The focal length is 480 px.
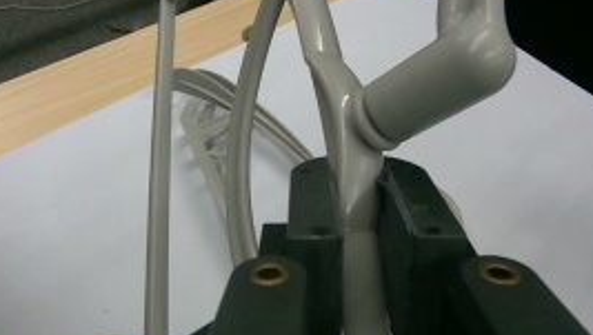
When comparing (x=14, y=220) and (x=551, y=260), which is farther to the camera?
(x=551, y=260)

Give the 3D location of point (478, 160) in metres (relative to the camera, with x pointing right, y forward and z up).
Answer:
(0.183, 0.476, 0.007)

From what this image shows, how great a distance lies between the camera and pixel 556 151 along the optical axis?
0.501 metres

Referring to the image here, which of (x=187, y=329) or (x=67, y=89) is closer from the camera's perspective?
(x=187, y=329)

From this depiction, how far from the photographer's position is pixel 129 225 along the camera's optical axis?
37.3 cm

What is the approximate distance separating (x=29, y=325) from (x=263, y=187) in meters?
0.193

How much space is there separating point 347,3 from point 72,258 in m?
0.435

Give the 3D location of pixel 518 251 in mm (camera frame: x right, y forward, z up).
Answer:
(197, 418, -75)

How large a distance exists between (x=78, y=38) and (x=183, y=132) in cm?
120.9

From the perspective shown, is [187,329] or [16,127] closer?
[187,329]

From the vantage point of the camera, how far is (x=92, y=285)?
34.1cm

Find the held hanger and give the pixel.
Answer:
(347,125)

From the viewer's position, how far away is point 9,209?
1.195ft

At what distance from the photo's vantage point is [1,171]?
382mm

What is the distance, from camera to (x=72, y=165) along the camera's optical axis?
1.301 ft

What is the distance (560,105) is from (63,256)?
1.752 ft

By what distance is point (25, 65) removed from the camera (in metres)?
1.359

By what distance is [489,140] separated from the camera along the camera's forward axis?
19.54 inches
